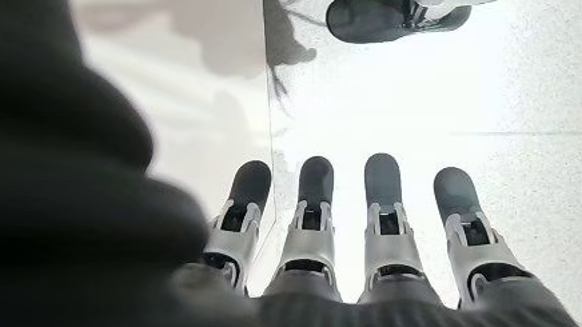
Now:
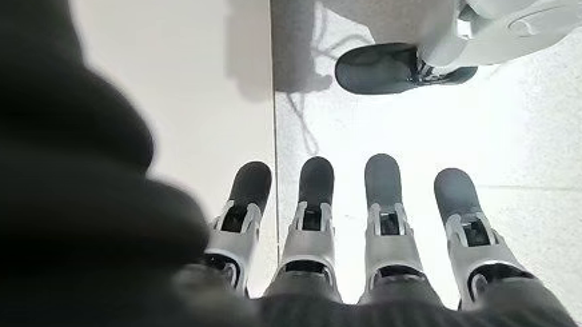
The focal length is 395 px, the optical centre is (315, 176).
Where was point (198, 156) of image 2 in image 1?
[198, 104]
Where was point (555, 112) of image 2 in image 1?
[545, 57]
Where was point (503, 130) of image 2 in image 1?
[494, 76]
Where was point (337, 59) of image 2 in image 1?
[327, 6]
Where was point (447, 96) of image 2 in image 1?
[440, 43]
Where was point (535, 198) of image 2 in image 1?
[523, 143]
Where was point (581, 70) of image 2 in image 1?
[571, 13]
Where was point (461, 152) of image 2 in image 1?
[452, 100]
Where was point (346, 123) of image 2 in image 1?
[338, 74]
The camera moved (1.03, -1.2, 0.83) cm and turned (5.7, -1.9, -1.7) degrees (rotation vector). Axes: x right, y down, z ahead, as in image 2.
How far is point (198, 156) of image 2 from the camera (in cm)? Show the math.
Same point in image 1: (198, 104)
Lens distortion: small
Corrected for the turn = (198, 104) rotated by (-5.7, 1.9, 1.7) degrees = (215, 141)
Shift in x = 215 - 198 = 17 px
Pixels from centre = 215 - 315 = -100 px
Depth = (focal length * move right - pixels from centre * move ahead) / shift = (395 * 1.03 - (-100) * 0.83) / 17 = (406.85 - (-83)) / 17 = 489.85 / 17 = 28.8 cm
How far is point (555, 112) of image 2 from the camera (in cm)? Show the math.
Same point in image 1: (545, 57)
Lens distortion: small
Corrected for the turn = (545, 57) rotated by (-5.7, 1.9, 1.7) degrees = (560, 104)
Shift in y = 104 - 112 = -8 px, too small to triangulate
Depth ≈ 50.0 cm
